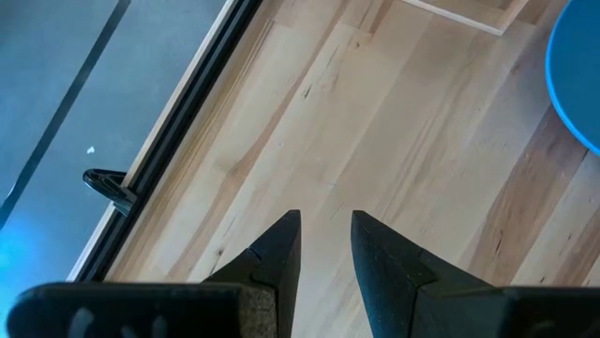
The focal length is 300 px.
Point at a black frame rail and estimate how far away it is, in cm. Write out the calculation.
Location: (211, 66)
Edges: (158, 134), (178, 145)
Size in the image = sqrt((178 - 158)^2 + (145 - 134)^2) = 23 px
Actual size ≈ 2.5 cm
Distance from the camera = focal length * actual size / size in the image = 300 * 2.5 / 23 = 32.6 cm
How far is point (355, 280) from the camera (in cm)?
29.6
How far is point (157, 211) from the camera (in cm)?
35.4
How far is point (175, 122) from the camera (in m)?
0.345
